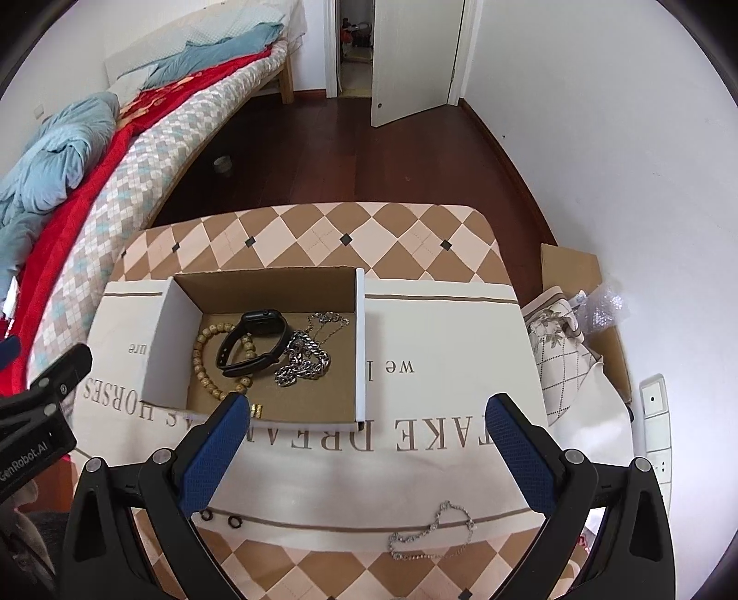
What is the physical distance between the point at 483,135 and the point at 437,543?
184.3cm

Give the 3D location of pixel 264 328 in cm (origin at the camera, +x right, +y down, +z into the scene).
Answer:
(-9.7, 1.4, 25.9)

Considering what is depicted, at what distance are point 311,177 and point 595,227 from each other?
3.589 feet

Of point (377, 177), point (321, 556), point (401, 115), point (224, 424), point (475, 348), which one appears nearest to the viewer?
point (224, 424)

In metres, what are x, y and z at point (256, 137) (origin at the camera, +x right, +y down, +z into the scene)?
(-0.628, -1.001, 1.306)

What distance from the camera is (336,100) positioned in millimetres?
1577

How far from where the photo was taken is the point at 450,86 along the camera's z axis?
4.815ft

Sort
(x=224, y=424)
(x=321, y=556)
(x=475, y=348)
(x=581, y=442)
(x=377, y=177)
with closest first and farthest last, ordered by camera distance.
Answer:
(x=224, y=424)
(x=321, y=556)
(x=475, y=348)
(x=581, y=442)
(x=377, y=177)

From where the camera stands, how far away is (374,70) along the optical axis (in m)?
1.026

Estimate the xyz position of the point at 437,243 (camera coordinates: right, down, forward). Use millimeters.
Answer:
(86, -86, 335)

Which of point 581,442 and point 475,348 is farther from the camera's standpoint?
point 581,442

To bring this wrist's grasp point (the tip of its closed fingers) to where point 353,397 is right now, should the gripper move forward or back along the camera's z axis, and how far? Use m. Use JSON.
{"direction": "forward", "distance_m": 0.117}

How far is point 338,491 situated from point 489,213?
3.693 feet

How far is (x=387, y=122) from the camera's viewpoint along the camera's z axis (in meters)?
1.358

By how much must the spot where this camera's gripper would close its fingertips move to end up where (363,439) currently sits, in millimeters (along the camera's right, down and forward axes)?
(-4, 72, 101)

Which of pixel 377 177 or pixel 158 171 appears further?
pixel 377 177

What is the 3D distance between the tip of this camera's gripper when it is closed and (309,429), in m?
0.126

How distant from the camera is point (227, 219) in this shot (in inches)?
13.71

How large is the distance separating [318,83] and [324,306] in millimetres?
2046

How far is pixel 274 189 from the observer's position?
3.489 ft

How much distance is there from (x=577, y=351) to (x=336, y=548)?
25.69 inches

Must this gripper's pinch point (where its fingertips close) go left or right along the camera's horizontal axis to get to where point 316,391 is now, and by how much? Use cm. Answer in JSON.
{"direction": "left", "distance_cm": 4.7}

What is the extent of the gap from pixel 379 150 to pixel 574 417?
1.320 metres

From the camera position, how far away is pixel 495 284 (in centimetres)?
31.0

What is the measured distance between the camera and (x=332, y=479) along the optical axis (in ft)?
0.696

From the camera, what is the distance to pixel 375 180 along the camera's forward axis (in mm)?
1094

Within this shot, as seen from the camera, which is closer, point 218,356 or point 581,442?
point 218,356
